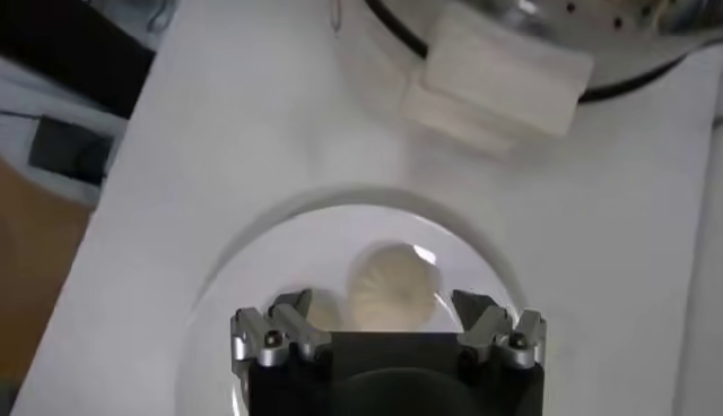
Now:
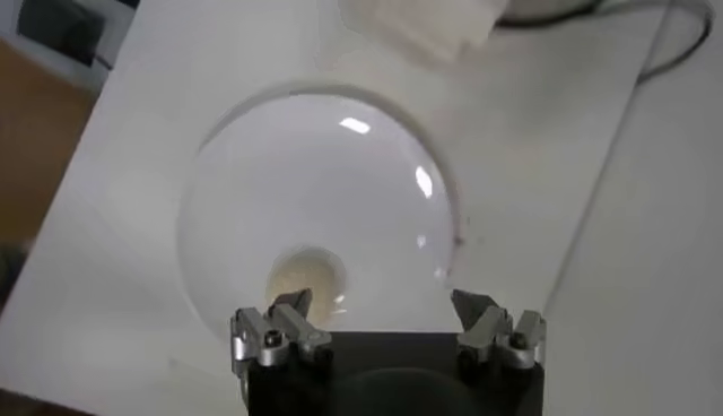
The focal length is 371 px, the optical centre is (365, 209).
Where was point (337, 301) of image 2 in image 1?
out of view
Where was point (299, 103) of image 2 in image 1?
[317, 216]
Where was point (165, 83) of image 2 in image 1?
[154, 217]
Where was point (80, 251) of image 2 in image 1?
out of view
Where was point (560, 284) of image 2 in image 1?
[700, 393]
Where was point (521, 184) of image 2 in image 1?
[611, 265]
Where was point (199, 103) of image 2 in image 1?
[196, 234]
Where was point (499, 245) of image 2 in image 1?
[602, 351]
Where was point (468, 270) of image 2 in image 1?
[567, 393]
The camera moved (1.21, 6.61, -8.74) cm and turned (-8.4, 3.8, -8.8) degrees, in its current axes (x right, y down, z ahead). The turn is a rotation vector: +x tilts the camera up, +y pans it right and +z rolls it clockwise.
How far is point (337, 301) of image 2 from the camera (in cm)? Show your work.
Match in image 1: out of view, so can't triangulate
Depth by eye ≈ 43.5 cm
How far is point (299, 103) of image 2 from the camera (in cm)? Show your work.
Match in image 1: (317, 216)
Lens distortion: small
Without the rotation = (317, 216) rotated by (8.4, -3.8, 8.8) degrees = (295, 152)
Disparity in y = 152 − 103 = 49 px
Pixels from centre = 152 − 209 = -57 px
Depth = (focal length × move down − pixels from centre × move ahead) ÷ disparity = (371 × 6.61 − (-57) × (-8.74)) ÷ 49 = (2452.31 − 498.18) ÷ 49 = 1954.13 ÷ 49 = 39.9 cm
